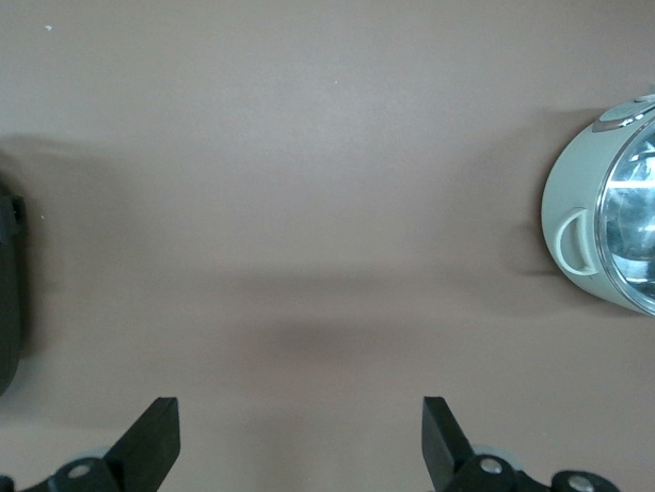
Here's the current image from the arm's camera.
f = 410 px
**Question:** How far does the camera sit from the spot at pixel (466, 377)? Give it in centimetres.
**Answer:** 58.6 cm

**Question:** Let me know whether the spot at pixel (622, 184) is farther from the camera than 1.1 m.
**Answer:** no

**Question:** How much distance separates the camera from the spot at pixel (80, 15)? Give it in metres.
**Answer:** 0.522 m

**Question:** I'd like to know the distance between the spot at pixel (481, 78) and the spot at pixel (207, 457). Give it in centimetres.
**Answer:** 65.7 cm

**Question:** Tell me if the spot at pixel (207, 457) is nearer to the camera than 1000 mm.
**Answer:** yes

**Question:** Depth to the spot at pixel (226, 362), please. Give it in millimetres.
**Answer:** 591 mm

